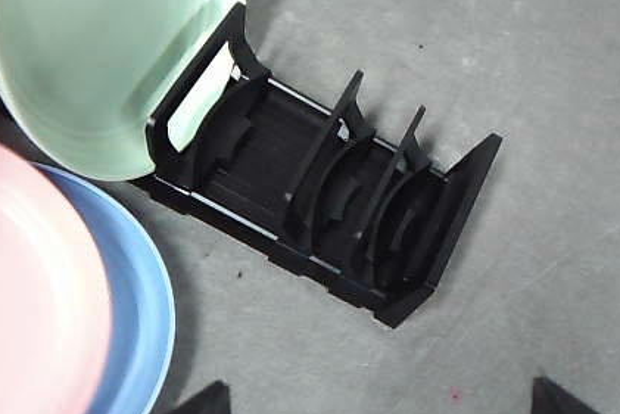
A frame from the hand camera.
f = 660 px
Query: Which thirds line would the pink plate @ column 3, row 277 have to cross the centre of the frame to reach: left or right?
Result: right
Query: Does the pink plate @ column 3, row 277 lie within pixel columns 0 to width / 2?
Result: yes
